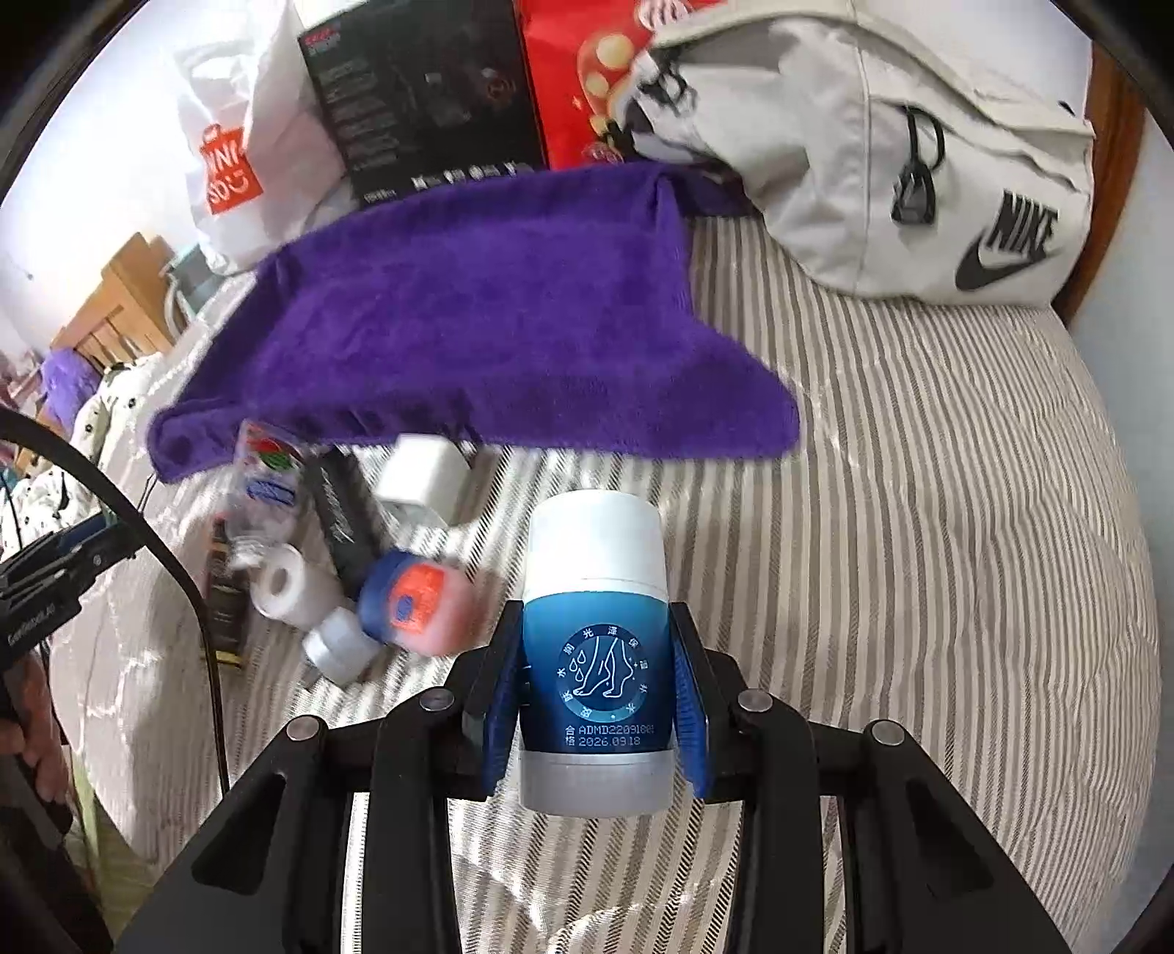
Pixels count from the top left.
Q1. would the blue-and-white stick tube be more than 1 centimetre across
Yes or no?
A1. Yes

